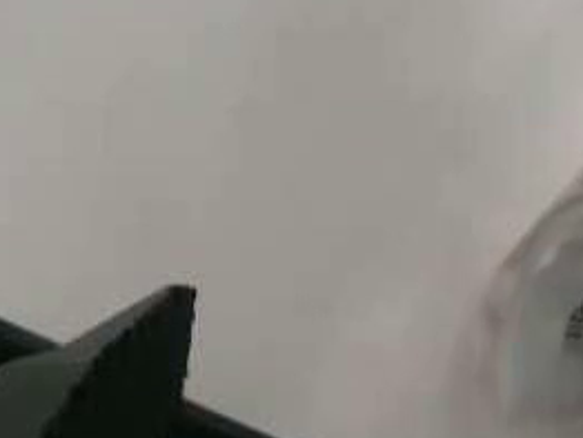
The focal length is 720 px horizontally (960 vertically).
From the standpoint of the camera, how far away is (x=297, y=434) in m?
0.580

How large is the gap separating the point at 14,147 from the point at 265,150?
0.168 metres

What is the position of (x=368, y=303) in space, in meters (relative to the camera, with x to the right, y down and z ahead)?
(0.056, 0.046, 0.513)

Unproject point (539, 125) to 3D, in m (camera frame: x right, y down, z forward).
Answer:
(0.153, -0.043, 0.434)

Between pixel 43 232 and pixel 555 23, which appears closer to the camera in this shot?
pixel 555 23

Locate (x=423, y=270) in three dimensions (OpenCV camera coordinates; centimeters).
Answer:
(9.2, 2.7, 49.3)

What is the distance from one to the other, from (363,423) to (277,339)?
8.8 centimetres

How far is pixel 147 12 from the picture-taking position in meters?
0.460

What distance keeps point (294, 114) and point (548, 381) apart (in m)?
0.216

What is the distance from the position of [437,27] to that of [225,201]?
16.7 cm

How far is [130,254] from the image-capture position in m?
0.536

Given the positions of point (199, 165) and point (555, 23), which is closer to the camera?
point (555, 23)

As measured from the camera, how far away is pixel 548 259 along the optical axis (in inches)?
15.90

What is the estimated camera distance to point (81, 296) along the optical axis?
561mm

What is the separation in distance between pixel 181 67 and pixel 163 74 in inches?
0.49

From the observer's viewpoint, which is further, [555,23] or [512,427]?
[512,427]

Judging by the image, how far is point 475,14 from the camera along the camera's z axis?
1.369 ft

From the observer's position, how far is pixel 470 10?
41.6 cm

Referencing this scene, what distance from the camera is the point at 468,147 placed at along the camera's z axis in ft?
1.475

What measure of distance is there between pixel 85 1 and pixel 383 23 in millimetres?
177

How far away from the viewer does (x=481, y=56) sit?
1.397 ft
